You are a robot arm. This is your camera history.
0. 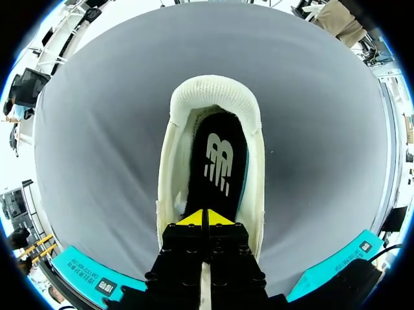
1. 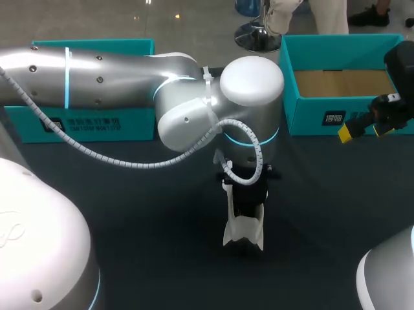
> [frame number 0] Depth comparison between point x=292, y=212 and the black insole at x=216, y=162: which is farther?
Point x=292, y=212
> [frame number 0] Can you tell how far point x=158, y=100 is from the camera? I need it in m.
Approximately 0.169 meters
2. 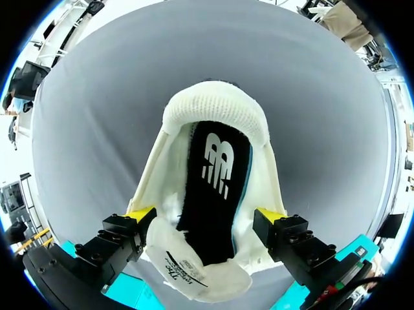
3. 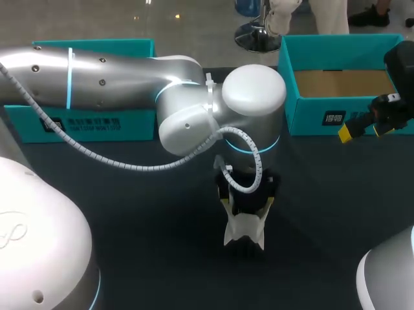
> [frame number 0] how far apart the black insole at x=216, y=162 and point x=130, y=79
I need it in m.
Approximately 0.190 meters
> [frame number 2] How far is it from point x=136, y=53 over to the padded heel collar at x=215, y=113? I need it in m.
Approximately 0.194 meters
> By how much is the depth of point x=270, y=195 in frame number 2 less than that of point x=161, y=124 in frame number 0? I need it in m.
0.077 meters
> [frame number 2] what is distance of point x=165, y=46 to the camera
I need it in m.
Approximately 0.148 meters
